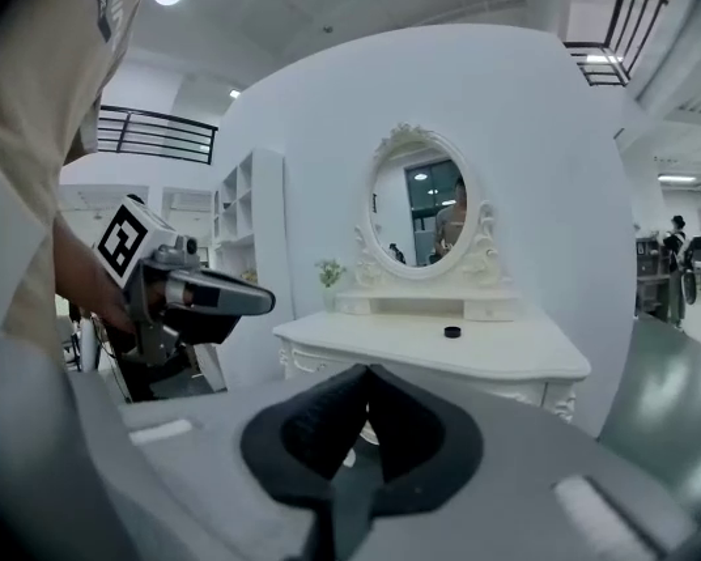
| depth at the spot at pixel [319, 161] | 1.150m. |
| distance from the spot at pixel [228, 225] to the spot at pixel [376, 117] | 1.514m. |
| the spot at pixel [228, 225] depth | 1.624m. |
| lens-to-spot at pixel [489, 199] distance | 0.615m. |
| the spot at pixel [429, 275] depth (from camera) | 0.788m. |
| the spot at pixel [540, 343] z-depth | 0.363m. |
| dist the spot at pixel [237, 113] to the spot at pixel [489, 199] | 3.322m. |
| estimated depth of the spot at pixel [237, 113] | 2.067m. |
